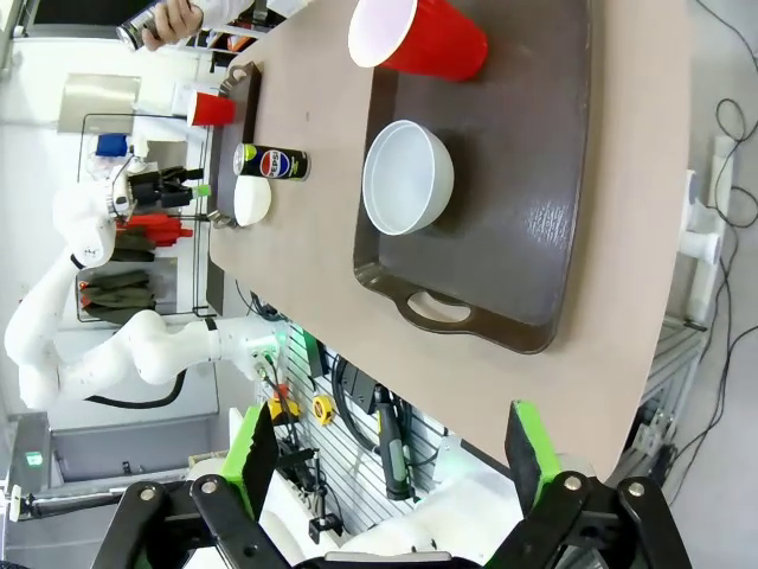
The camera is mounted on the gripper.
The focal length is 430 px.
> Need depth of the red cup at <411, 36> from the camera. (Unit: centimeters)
roughly 29.9 cm
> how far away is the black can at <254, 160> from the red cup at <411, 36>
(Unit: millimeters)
roughly 383 mm
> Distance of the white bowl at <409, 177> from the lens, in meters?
roughly 0.452 m
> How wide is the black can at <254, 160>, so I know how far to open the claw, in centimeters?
roughly 4.7 cm
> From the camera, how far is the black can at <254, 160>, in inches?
roughly 24.2 in
